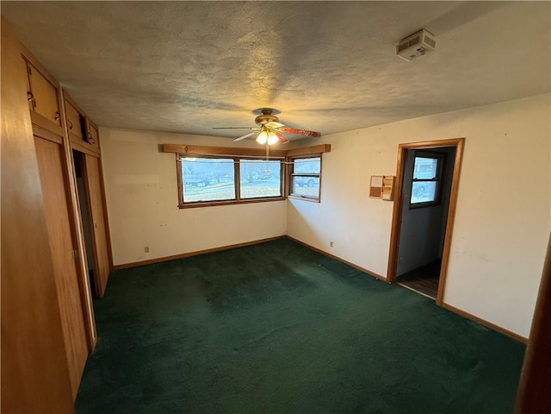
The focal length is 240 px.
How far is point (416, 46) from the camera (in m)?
1.233
